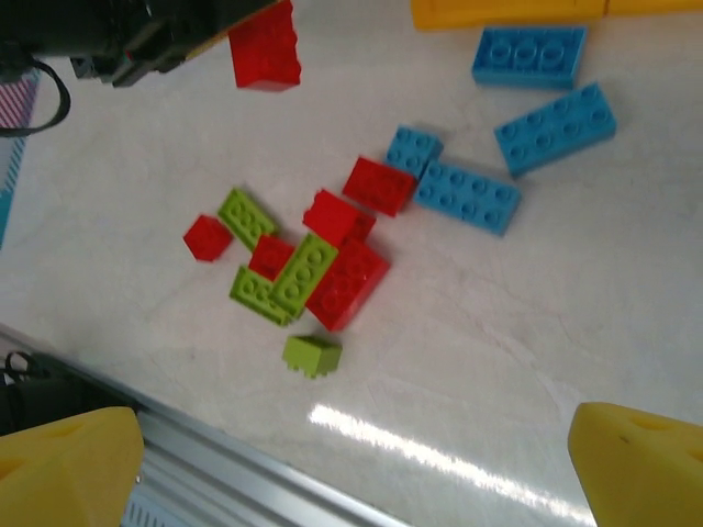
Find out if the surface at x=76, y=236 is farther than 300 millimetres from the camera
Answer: Yes
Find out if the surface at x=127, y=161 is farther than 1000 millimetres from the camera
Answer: No
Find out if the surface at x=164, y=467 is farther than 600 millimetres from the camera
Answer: No
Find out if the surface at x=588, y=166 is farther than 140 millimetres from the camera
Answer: Yes
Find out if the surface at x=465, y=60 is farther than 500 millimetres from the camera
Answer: No
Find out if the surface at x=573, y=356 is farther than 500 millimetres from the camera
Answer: No
